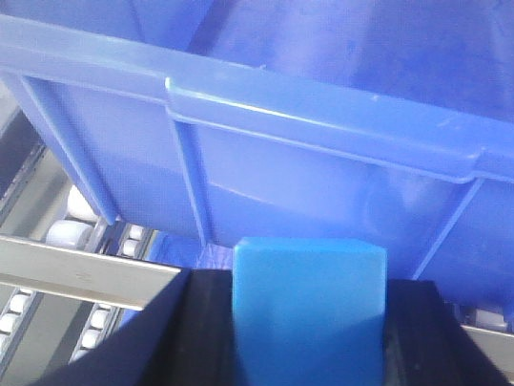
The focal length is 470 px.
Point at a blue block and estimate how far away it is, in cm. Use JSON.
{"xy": [310, 320], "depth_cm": 10.1}
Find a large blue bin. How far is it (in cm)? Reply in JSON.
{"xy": [315, 143], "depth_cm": 18.2}
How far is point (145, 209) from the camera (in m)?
0.312
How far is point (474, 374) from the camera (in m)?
0.082
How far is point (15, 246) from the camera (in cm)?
30.9
